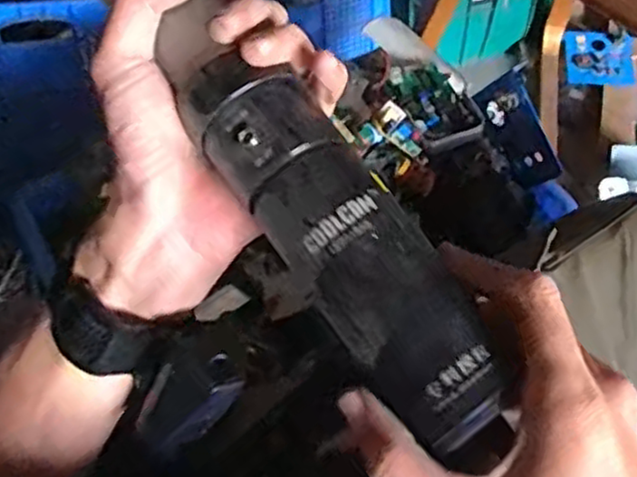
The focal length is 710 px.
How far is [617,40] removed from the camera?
1635mm

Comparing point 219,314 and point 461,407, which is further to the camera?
point 219,314

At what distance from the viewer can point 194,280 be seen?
0.341 m

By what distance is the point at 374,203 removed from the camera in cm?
28.0

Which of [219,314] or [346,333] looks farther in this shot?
[219,314]

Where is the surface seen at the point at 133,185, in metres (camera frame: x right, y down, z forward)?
(-0.075, -0.023, 0.317)

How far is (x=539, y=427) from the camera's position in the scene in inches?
9.29

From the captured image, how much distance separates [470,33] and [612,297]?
1139 mm

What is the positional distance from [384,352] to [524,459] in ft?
0.200

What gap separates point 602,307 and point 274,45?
437 mm

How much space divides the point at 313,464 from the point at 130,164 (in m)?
0.249

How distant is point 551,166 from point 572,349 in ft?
2.461

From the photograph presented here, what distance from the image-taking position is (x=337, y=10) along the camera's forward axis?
56.27 inches

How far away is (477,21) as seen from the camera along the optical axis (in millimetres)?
1595

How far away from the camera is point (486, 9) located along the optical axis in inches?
61.80

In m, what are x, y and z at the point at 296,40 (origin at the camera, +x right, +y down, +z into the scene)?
(-0.007, -0.085, 0.303)

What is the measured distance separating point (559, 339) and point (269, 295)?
55.7 centimetres

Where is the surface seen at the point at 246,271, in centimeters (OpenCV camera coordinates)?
(-7.4, 3.5, 81.7)

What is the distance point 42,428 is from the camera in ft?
1.196

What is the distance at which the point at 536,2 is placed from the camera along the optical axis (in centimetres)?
155.6
